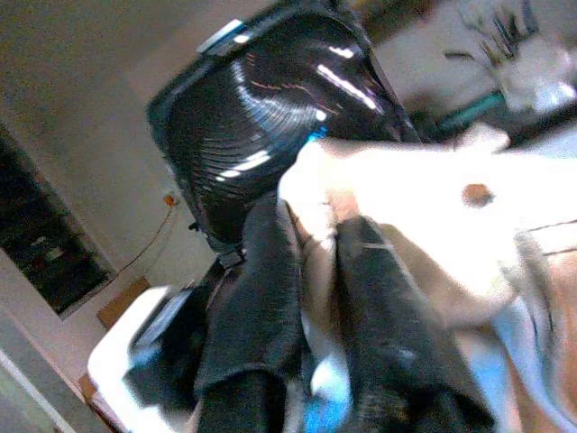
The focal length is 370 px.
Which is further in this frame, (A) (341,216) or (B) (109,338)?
(B) (109,338)

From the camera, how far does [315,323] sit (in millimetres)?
78

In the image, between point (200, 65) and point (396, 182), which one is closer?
point (396, 182)

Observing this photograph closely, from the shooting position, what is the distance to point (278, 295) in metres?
0.06

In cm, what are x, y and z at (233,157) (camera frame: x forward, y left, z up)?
(71.6, 10.8, 10.7)

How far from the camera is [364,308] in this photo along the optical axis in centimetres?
6.3

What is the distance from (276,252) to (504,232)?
58 mm

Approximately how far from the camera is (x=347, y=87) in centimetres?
60.8

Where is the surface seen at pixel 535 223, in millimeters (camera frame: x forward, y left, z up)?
(88, -59, -3)

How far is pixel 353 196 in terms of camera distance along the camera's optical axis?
0.334 feet

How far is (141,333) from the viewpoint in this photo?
0.13 m

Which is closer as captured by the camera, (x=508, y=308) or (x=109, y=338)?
(x=508, y=308)

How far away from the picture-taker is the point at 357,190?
10.3 cm

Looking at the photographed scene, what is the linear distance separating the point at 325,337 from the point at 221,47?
0.76 m

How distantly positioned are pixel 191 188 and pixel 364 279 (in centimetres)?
74.6

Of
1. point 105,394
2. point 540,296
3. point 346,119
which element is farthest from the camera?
point 346,119

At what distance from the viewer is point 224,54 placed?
726 mm

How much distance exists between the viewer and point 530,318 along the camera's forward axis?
0.272 feet

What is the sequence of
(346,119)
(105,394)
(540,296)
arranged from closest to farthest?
(540,296) → (105,394) → (346,119)

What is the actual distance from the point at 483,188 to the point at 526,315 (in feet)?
0.11

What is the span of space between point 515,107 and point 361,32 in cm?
36.7

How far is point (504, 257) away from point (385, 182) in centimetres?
3.5

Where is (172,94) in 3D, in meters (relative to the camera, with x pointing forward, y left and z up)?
(0.778, 0.249, 0.251)
